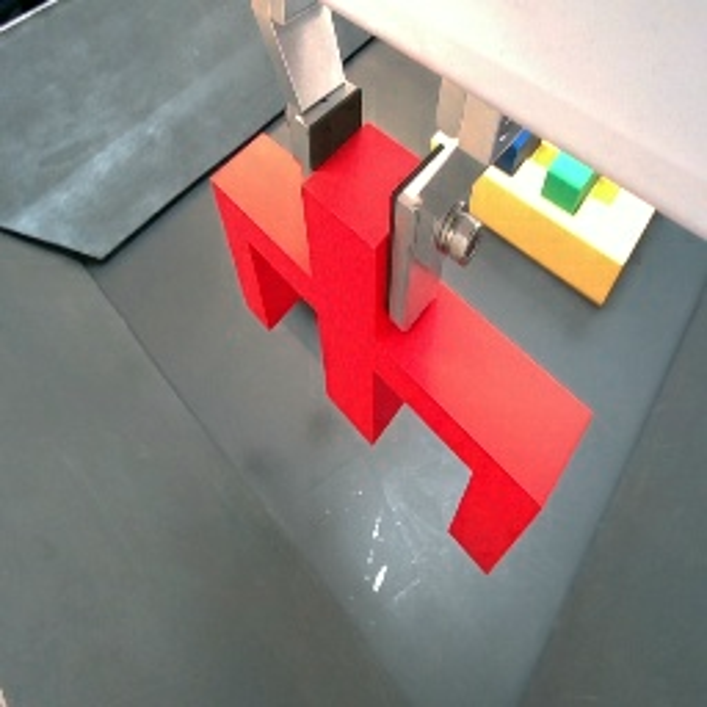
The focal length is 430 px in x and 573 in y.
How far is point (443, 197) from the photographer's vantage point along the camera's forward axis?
11.2 cm

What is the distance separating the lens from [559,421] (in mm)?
131

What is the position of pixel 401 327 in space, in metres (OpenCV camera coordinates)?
(0.018, -0.006, 0.141)

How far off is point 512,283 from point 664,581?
0.258m

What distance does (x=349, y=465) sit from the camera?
40.1 cm

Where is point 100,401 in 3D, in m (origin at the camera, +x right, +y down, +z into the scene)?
(-0.210, 0.031, 0.368)

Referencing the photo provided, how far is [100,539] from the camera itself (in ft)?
0.919

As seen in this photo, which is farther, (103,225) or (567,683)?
(103,225)

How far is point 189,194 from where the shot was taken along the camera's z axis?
0.571 meters

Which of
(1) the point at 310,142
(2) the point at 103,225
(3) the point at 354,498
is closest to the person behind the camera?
(1) the point at 310,142

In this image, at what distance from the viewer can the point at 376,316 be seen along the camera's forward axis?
140 millimetres

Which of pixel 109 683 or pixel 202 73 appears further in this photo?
pixel 202 73

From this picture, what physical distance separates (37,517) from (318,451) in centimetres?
21.9

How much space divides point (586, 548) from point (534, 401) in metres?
0.290

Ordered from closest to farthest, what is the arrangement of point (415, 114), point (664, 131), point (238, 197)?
point (664, 131) → point (238, 197) → point (415, 114)

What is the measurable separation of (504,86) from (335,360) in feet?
0.408

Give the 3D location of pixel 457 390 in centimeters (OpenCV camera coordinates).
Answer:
(3.5, 0.9, 13.7)

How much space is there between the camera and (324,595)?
340mm

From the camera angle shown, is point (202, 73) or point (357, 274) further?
point (202, 73)

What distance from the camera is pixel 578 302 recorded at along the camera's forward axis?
46.5cm

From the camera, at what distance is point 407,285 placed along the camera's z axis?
0.126 metres

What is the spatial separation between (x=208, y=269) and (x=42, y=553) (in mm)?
305

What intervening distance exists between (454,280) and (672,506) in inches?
9.98
